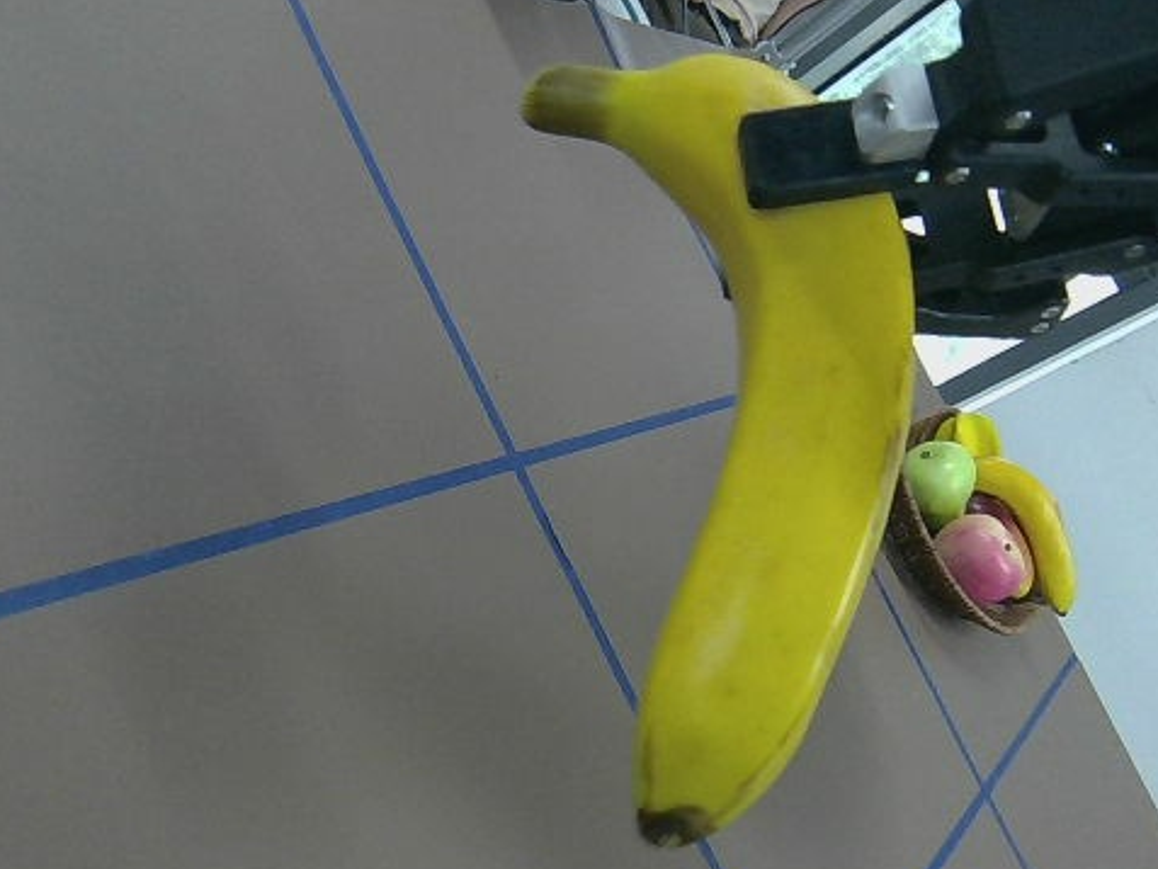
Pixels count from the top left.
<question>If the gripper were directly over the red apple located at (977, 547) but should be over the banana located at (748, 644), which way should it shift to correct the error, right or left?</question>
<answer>left</answer>
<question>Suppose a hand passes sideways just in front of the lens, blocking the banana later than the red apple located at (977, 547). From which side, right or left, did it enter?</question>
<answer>right</answer>
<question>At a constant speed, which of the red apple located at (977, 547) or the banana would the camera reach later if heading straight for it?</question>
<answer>the red apple</answer>
